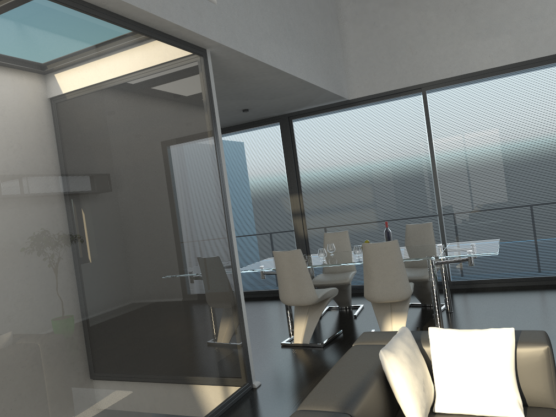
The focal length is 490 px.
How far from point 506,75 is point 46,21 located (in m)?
5.28

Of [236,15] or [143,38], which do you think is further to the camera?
[236,15]

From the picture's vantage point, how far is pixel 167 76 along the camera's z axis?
3349 mm

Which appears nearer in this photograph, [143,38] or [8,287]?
[8,287]

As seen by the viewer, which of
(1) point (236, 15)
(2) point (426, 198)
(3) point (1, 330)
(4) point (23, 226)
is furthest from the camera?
(2) point (426, 198)

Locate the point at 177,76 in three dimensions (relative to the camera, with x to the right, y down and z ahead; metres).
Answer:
(-0.71, -0.94, 3.46)

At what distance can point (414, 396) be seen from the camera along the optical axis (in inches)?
81.6

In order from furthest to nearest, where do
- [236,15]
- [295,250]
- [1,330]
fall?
[295,250]
[236,15]
[1,330]

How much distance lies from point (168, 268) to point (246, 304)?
13.8 ft

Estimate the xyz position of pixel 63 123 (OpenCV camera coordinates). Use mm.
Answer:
(-1104, -439, 2515)

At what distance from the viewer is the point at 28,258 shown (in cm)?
224

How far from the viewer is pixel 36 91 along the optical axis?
2387mm

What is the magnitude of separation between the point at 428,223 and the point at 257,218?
278 cm

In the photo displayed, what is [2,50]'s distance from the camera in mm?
2249

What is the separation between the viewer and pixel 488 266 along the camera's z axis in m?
6.17

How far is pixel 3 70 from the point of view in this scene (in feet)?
7.36

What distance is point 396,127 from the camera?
257 inches

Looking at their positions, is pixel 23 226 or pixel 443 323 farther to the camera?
pixel 443 323

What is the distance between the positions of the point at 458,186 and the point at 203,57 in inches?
153

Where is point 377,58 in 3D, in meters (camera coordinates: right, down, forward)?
(1.34, -2.01, 6.57)

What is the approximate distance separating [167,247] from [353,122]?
14.1 ft

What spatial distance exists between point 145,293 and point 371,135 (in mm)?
4581

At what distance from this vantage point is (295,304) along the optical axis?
15.8 ft
